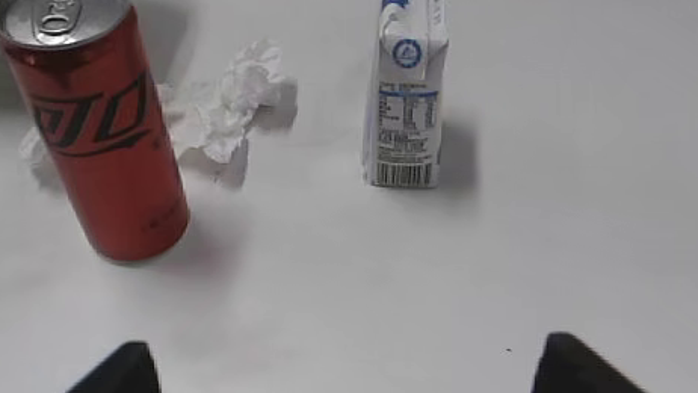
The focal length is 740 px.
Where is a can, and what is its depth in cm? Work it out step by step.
Pixel: (68, 30)
Endpoints: (42, 138), (154, 88)
Apparent span = √((154 - 42)² + (138 - 88)²) = 123 px
Physical span ≈ 5.3 cm
Distance from the camera = focal length · physical span / apparent span = 740 · 5.3 / 123 = 31.9 cm
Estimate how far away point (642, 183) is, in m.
0.434
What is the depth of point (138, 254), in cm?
38.6
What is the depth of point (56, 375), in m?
0.350
